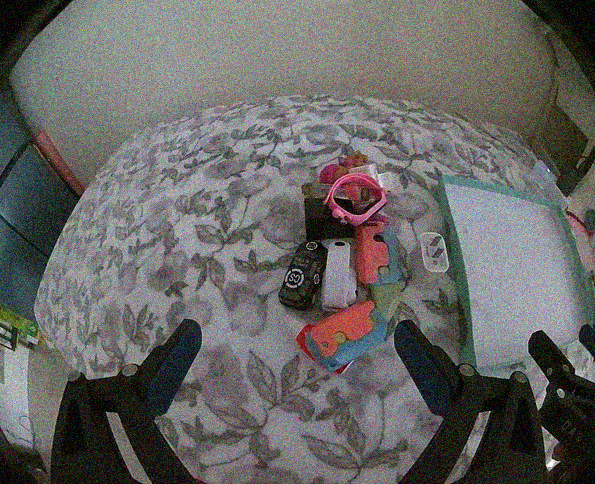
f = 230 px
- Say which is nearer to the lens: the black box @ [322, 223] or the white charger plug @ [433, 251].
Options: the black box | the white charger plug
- the white charger plug
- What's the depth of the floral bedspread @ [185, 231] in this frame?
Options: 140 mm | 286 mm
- 286 mm
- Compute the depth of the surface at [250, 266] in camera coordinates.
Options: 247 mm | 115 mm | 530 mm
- 247 mm
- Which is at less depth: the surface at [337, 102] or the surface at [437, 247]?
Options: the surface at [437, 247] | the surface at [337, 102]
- the surface at [437, 247]
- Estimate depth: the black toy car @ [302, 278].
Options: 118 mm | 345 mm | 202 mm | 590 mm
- 202 mm
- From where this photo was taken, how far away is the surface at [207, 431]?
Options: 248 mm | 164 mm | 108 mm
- 164 mm
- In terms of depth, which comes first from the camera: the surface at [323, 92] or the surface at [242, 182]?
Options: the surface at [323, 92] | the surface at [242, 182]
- the surface at [242, 182]
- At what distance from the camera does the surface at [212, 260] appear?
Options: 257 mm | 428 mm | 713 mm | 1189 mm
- 257 mm
